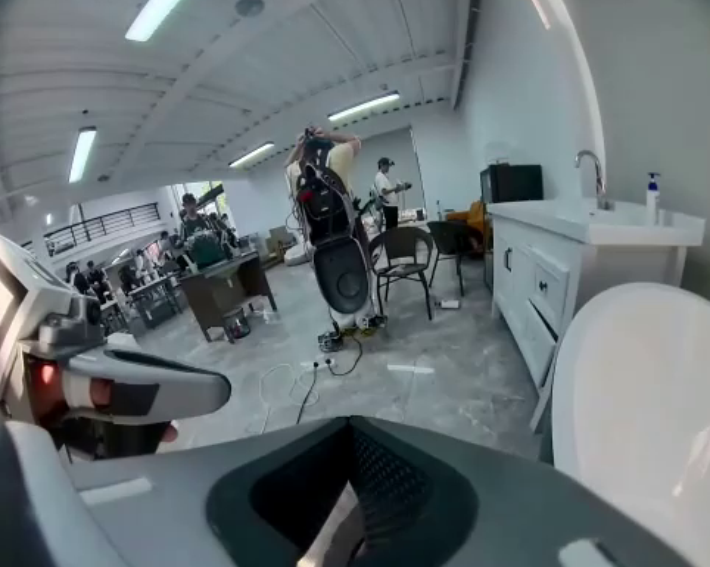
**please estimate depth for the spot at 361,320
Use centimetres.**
About 152.5 cm from the camera.

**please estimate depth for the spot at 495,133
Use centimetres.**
About 206.2 cm from the camera.

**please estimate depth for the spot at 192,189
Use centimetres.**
About 521.6 cm from the camera.

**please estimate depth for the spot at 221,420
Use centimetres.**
About 102.9 cm from the camera.

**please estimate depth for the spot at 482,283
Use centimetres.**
About 200.1 cm from the camera.

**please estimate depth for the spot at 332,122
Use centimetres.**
About 398.2 cm from the camera.

